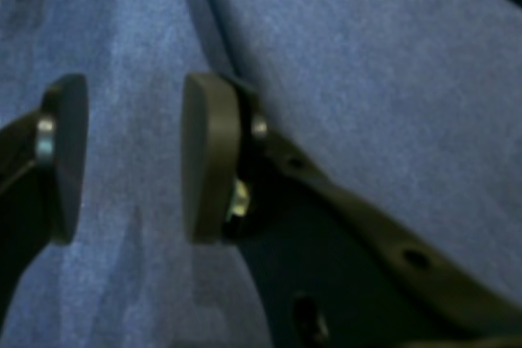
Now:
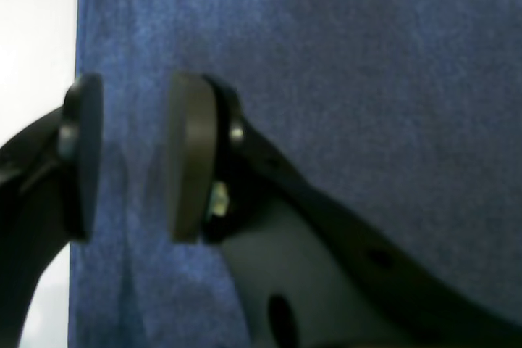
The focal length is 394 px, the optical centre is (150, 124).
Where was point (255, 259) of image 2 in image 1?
on the gripper
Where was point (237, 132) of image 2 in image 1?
on the gripper
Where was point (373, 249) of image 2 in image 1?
on the gripper
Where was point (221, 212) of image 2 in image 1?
on the gripper
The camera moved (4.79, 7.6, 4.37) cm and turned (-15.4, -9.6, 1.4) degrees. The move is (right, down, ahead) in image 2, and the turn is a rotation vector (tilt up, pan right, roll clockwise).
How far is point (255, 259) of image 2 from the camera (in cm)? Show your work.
Match in image 1: it moves with the camera, so can't triangulate
Depth by eye ≈ 8.7 cm
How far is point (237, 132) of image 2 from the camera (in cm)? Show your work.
Match in image 1: it moves with the camera, so can't triangulate
Depth by eye ≈ 8.9 cm
